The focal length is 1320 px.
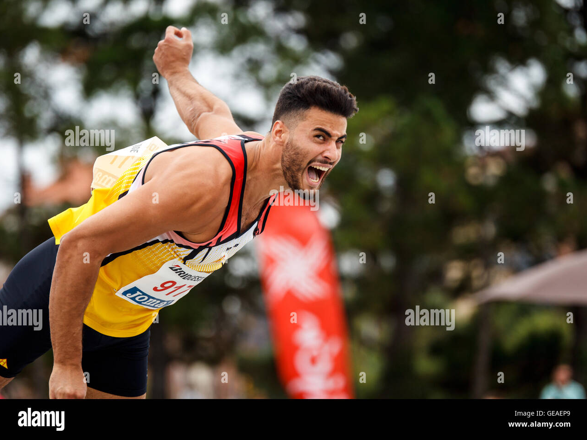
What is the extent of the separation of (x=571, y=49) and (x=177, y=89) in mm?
20658

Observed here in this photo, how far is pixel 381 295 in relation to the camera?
2636 centimetres

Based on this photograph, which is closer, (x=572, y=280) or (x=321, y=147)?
(x=321, y=147)

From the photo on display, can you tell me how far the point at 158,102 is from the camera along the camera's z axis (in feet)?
79.6

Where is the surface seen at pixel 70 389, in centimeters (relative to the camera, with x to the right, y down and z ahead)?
(-76, 58, 449)

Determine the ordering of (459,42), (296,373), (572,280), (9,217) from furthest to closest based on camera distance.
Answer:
1. (459,42)
2. (9,217)
3. (296,373)
4. (572,280)

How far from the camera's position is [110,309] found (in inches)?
217

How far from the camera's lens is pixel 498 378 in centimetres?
2556

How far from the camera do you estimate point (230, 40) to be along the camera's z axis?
24126 millimetres

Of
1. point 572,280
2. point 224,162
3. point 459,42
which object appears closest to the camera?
point 224,162

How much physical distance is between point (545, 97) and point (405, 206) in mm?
3441

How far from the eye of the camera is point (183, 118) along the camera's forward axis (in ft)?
21.0

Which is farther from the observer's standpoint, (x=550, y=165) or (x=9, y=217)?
(x=550, y=165)

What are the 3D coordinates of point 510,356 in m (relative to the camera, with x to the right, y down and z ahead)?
(4.55, 2.87, 27.67)

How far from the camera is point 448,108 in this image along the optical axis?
27483mm

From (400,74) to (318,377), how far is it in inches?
394

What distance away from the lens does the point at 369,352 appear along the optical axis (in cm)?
3394

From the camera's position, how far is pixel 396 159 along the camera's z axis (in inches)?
921

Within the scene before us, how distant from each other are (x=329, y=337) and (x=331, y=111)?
15420 millimetres

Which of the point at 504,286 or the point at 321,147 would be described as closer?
the point at 321,147

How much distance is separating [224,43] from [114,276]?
18.9 meters

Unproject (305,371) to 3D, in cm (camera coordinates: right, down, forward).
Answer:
(18, 228, 1981)

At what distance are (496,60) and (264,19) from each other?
198 inches
